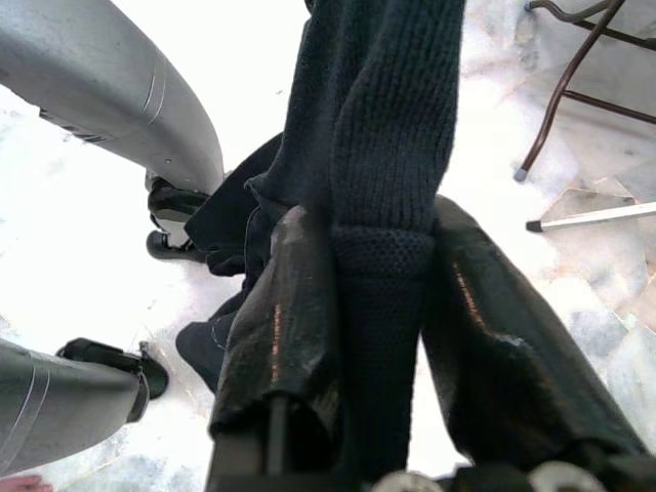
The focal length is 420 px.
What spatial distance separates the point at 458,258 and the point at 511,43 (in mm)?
1293

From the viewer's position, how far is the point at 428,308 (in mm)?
73

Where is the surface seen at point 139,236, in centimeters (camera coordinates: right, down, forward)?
(-37.1, -1.0, 81.5)

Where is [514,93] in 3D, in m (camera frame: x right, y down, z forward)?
(0.480, -0.382, 1.077)

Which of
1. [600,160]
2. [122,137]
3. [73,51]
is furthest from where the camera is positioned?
[600,160]

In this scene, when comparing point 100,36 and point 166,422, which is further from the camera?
point 166,422

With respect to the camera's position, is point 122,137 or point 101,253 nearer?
point 122,137

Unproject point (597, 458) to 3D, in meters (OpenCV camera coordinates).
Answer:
(0.039, 0.032, 0.061)

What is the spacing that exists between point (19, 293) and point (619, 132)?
4.655 ft

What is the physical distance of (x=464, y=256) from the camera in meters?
0.067

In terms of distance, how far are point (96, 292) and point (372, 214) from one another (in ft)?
2.744

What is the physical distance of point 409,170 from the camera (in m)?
0.067

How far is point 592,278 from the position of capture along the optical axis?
94.3cm

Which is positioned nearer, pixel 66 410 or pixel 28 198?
pixel 66 410

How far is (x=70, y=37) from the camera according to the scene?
0.786 ft

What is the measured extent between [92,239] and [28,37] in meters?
0.661

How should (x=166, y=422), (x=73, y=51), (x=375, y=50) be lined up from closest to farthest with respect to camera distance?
(x=375, y=50), (x=73, y=51), (x=166, y=422)

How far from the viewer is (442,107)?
0.064 m

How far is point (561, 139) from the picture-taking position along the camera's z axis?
1.049m

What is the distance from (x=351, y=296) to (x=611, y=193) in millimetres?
1184

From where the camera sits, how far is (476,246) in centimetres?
6.8

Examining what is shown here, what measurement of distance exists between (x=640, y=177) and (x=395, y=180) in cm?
126.2

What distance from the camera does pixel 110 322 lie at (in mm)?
758
